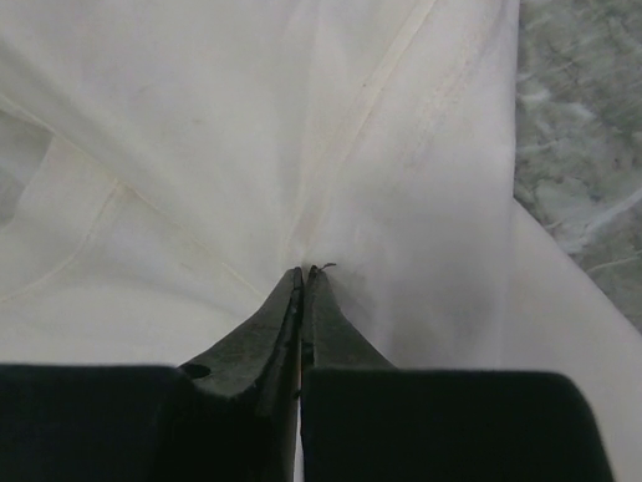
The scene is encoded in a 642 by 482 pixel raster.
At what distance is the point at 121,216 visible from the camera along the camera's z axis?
15.7 centimetres

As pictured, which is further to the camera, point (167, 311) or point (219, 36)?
point (167, 311)

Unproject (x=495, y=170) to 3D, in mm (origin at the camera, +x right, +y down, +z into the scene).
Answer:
(54, -22, 149)

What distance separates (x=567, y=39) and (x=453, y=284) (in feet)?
0.276

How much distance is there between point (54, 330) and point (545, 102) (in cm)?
18.6

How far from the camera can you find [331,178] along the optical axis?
0.149 metres

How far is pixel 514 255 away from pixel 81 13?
15.2cm

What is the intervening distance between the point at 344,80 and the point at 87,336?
5.01 inches

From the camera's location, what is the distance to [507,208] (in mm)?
153

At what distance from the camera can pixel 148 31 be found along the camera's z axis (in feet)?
0.470

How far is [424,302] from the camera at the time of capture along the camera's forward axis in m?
0.158

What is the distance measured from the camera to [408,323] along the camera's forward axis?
0.525 feet

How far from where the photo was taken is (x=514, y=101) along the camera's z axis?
0.148m

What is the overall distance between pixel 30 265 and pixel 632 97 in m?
0.208

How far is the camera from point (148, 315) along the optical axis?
0.173m

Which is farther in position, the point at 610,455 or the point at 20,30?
the point at 610,455

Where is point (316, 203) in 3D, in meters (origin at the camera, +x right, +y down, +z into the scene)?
(-0.001, -0.012, 0.151)

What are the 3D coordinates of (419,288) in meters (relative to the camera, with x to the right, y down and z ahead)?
(0.031, 0.015, 0.156)

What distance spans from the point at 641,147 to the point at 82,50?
174mm

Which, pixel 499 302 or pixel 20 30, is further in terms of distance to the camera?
pixel 499 302

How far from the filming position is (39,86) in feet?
0.458
